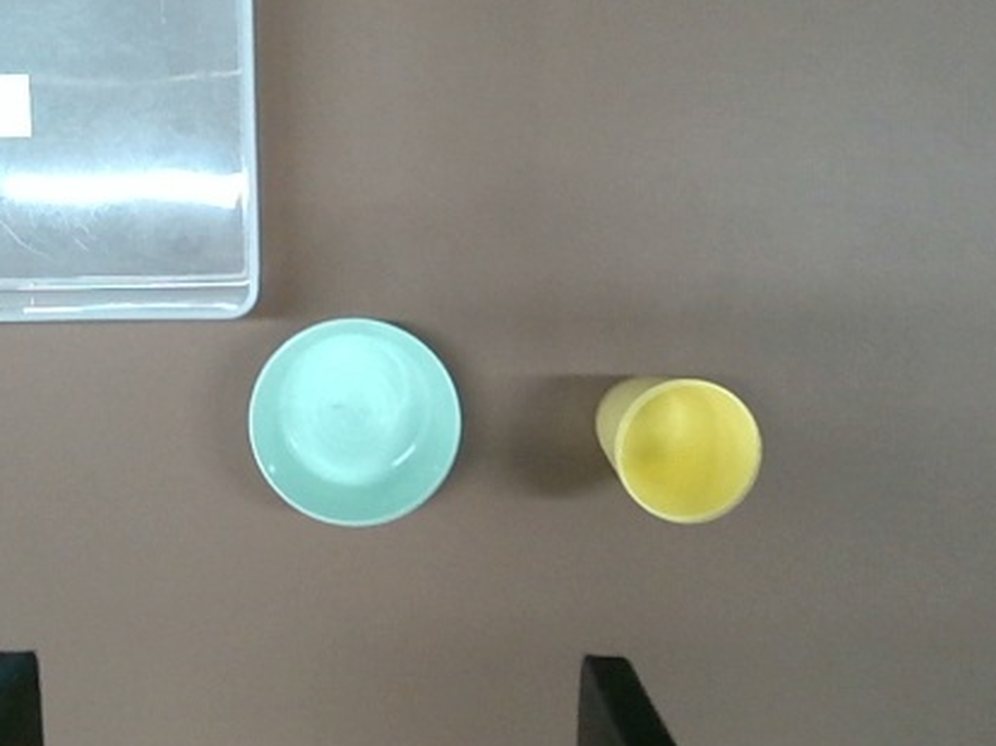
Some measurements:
**Question:** Can I get the width of the cup located at column 678, row 435? Reply in plain English.
**Answer:** From the image, the width of the cup located at column 678, row 435 is estimated at 81 millimeters.

**Question:** Estimate how far from the lens the cup located at column 678, row 435 is. Reply in plain English.
**Answer:** The cup located at column 678, row 435 has a depth from the camera of 556 millimeters.

